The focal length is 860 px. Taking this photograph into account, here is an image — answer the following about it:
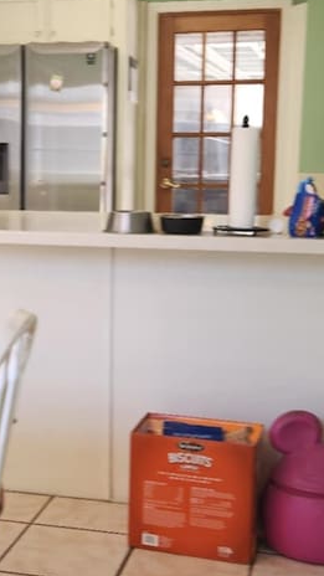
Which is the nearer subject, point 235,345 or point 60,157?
point 235,345

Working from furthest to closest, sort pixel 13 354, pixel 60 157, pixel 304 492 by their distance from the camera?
pixel 60 157
pixel 304 492
pixel 13 354

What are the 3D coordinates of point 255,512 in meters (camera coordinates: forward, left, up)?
(2.48, -0.26, -0.63)

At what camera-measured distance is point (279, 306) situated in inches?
103

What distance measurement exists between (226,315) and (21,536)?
2.93 feet

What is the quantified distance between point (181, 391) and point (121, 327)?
27 centimetres

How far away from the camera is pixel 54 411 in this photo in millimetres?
2766

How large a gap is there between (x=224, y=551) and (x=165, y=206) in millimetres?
3774

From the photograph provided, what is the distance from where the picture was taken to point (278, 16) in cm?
556

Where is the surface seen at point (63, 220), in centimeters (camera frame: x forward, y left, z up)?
(319, 37, 25)

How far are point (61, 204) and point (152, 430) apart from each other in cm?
292

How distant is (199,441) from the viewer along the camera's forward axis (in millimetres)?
2381

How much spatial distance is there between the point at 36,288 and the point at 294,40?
3.36 metres

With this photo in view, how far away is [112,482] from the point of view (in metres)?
2.77

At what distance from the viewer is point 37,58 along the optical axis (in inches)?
203

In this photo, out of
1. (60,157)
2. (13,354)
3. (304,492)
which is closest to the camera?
(13,354)

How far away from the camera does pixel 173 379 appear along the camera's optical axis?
8.82 feet

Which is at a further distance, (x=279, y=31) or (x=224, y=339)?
(x=279, y=31)

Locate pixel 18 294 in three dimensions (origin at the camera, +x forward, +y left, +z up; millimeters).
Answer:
(2751, 464, -22)

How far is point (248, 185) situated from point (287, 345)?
492mm

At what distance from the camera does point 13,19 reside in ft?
17.6

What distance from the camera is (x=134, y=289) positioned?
268 centimetres
